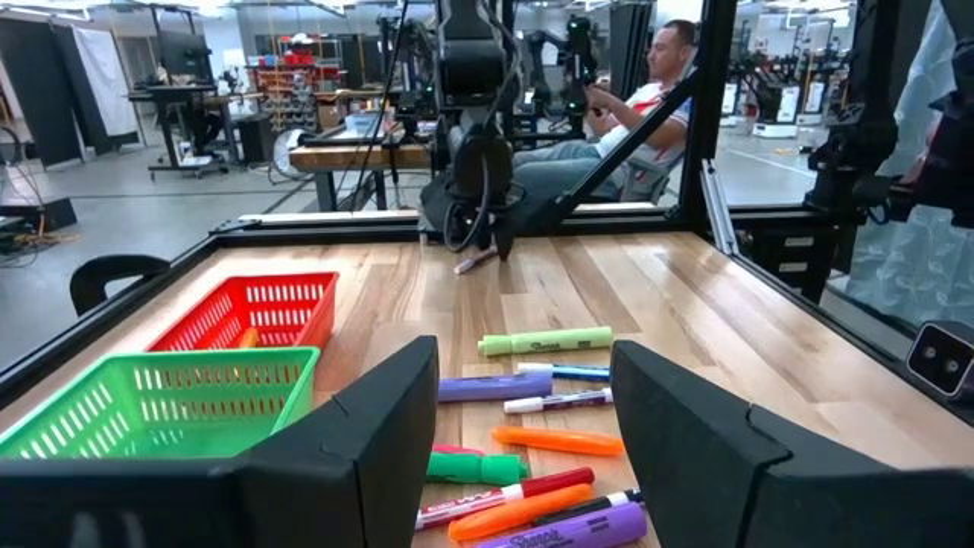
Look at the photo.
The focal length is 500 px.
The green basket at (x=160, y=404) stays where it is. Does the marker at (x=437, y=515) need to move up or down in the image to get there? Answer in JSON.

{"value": "up"}

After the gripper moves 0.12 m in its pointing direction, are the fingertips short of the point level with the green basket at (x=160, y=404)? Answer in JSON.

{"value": true}

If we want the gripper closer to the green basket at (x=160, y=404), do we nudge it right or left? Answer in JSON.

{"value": "left"}

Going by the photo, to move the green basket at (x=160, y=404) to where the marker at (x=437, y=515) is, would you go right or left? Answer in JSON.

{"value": "right"}

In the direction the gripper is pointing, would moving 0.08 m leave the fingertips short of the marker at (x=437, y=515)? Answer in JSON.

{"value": true}

